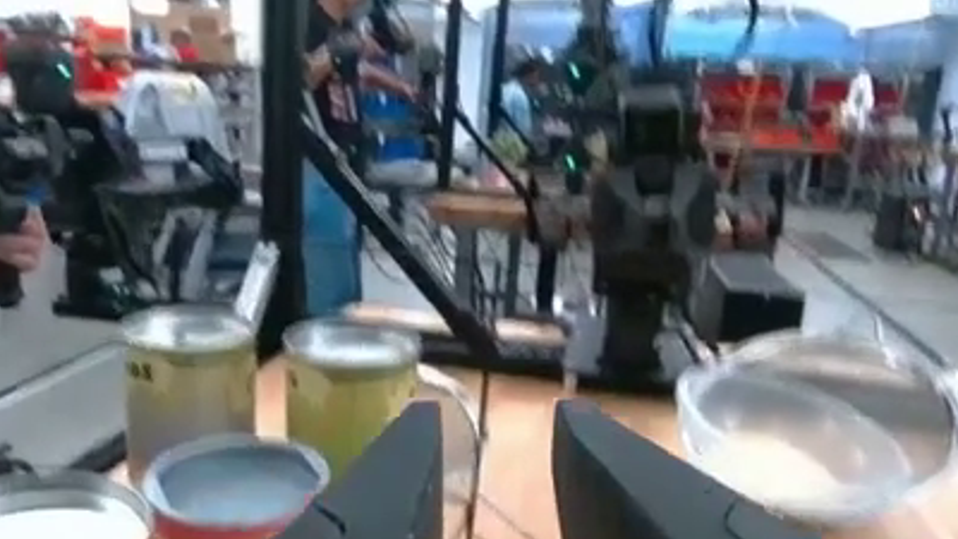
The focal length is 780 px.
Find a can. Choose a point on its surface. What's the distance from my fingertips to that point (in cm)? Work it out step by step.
Where the fingertips would meet: at (512, 444), depth ≈ 10.9 cm
Can: at (190, 360), depth ≈ 36.4 cm
Ahead = object depth - fingertip depth = 36.4 - 10.9 = 25.5 cm
Right of the fingertips ≈ -12.6 cm
Down from the fingertips ≈ 0.4 cm
Total distance = √(ahead² + right² + down²) = √(25.5² + (-12.6)² + 0.4²) = 28.4 cm
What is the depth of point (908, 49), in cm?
467.0
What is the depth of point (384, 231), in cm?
79.4
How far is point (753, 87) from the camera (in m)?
4.883
